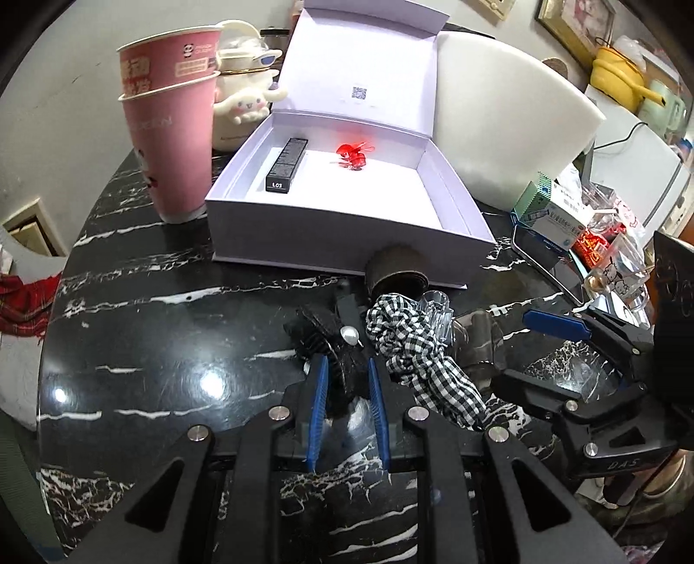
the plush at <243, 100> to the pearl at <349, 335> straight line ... 29 cm.
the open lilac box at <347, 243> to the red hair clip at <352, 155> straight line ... 19 cm.
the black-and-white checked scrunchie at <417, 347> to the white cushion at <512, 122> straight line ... 34 cm.
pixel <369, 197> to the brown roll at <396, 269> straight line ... 14 cm.
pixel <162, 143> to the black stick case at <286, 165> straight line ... 14 cm.
